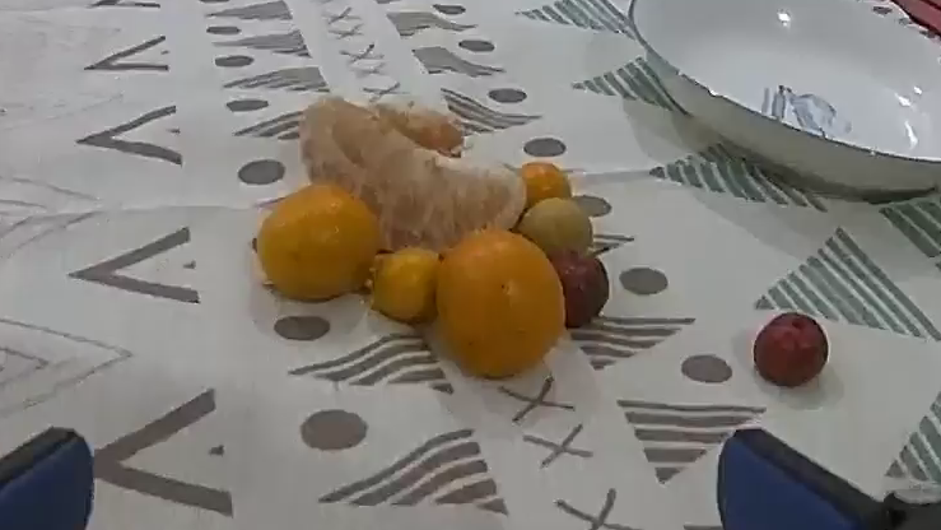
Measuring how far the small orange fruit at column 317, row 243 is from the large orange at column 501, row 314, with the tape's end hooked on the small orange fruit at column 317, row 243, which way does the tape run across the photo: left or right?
right
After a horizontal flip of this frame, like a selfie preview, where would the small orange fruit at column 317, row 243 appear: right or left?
right
